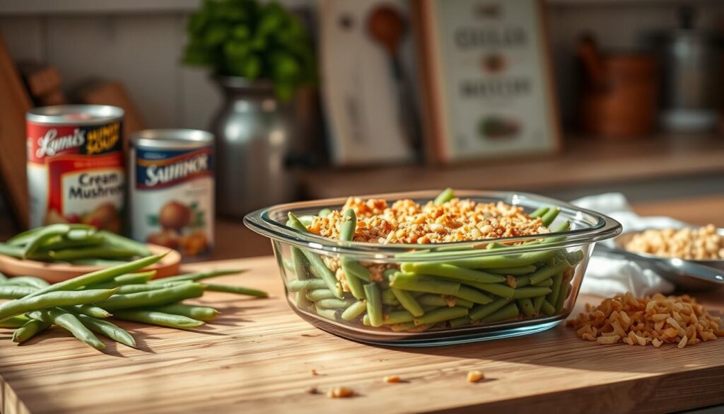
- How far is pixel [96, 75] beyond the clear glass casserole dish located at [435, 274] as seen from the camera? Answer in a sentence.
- Taking the clear glass casserole dish located at [435, 274] as the reference, pixel [96, 75] is farther away by 62.6 centimetres.
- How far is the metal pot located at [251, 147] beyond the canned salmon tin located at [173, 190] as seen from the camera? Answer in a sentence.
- Taking the canned salmon tin located at [173, 190] as the reference, the metal pot located at [251, 147] is farther away by 20.7 centimetres.
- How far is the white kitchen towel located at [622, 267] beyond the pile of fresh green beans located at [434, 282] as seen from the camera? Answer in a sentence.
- Taking the pile of fresh green beans located at [434, 282] as the reference, the white kitchen towel located at [622, 267] is farther away by 13.7 centimetres.
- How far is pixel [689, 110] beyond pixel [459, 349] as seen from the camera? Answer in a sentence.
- Taking pixel [459, 349] as the reference, pixel [689, 110] is farther away by 94.9 centimetres.
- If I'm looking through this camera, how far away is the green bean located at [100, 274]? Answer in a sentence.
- The green bean located at [100, 274] has a depth from the camera of 95.3 centimetres.
